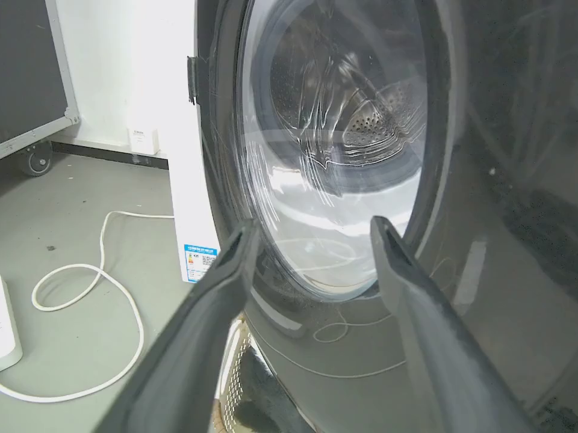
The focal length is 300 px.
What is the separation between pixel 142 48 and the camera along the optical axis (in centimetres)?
95.6

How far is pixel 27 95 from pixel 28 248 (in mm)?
475

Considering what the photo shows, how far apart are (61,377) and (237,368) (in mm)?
316

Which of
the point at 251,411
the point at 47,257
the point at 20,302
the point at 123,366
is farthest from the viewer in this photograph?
the point at 47,257

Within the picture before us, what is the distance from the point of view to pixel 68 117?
1089mm

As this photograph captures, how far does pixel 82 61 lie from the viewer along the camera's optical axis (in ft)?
3.31

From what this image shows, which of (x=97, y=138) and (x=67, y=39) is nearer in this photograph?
(x=67, y=39)

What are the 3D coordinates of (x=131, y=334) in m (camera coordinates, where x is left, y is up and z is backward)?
(0.305, -0.231, -0.609)

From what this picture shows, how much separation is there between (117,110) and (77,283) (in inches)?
26.26

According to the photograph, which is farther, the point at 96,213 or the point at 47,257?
the point at 96,213

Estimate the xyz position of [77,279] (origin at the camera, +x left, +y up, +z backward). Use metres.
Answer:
(0.478, -0.143, -0.714)

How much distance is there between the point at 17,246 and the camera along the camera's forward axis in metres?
0.79

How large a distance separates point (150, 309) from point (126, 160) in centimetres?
76.2

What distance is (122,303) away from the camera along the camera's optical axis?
66.7 cm

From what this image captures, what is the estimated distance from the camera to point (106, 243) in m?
0.82

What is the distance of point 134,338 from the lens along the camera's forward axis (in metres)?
0.60

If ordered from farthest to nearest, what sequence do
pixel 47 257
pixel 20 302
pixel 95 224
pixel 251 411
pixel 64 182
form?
pixel 64 182, pixel 95 224, pixel 47 257, pixel 20 302, pixel 251 411

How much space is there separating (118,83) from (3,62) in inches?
11.55

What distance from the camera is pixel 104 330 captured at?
0.61 metres

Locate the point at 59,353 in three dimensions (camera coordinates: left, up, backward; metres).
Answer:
(0.416, -0.249, -0.569)

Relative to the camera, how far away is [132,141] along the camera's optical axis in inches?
44.50

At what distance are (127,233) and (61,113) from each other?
1.814ft

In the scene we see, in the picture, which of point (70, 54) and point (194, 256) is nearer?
point (194, 256)
